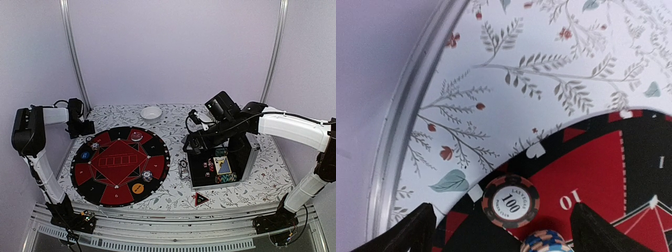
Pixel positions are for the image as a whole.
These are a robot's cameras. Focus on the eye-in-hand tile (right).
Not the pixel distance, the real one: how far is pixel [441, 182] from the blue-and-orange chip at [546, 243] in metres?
0.098 m
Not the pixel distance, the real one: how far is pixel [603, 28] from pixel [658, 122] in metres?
0.118 m
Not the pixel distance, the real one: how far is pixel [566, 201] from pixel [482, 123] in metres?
0.096 m
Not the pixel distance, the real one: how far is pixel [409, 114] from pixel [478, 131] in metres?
0.070 m
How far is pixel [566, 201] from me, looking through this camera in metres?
0.135 m
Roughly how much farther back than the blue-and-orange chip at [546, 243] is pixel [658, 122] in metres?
0.027 m
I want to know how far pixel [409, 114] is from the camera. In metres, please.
0.151 m
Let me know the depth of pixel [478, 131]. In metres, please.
0.141 m
